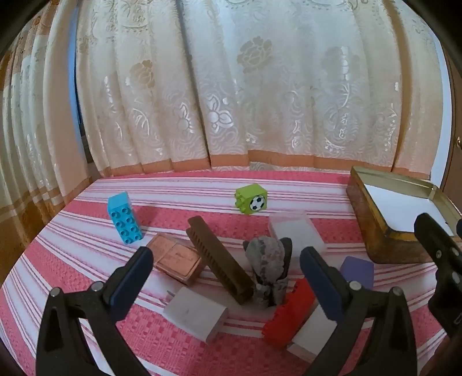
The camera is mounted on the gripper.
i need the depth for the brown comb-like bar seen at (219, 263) ~15.3 cm
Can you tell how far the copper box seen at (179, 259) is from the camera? ~17.8 cm
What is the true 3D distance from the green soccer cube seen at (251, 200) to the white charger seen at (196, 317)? ~17.6 cm
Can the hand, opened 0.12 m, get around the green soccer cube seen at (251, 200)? yes
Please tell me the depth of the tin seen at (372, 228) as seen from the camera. ~16.4 cm
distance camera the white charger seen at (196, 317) ~11.9 cm
